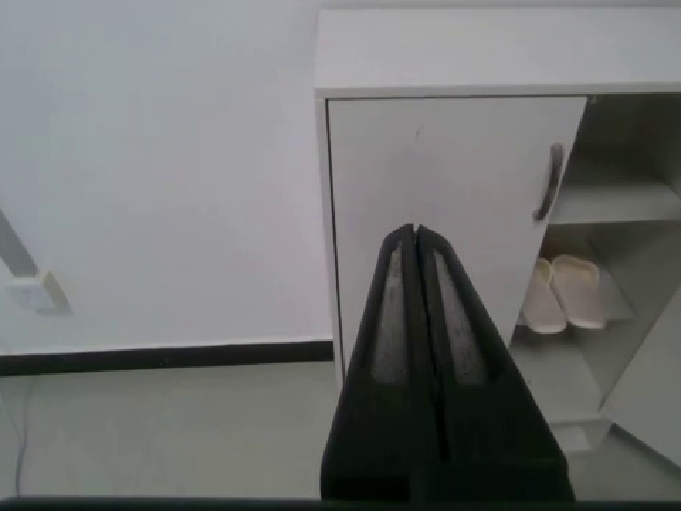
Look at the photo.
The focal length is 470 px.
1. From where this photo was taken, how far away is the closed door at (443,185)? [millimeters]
402 millimeters
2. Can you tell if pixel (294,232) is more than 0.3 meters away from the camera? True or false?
true
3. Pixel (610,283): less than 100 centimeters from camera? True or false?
true
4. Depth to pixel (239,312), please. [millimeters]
866 millimeters
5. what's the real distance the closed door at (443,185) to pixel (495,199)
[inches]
2.2 inches
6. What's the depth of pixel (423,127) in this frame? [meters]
0.364 meters
